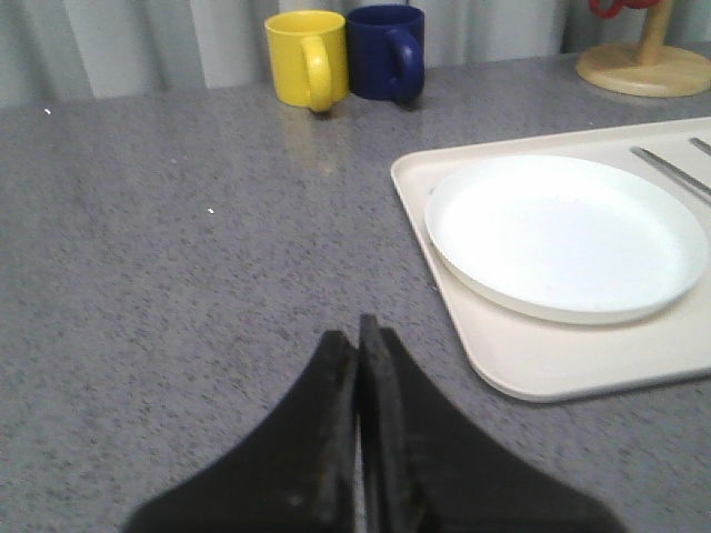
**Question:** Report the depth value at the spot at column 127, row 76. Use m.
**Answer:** Estimated at 0.667 m.

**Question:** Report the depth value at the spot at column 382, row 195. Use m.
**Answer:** Estimated at 0.463 m.

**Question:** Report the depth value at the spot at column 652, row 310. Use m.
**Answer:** Estimated at 0.326 m.

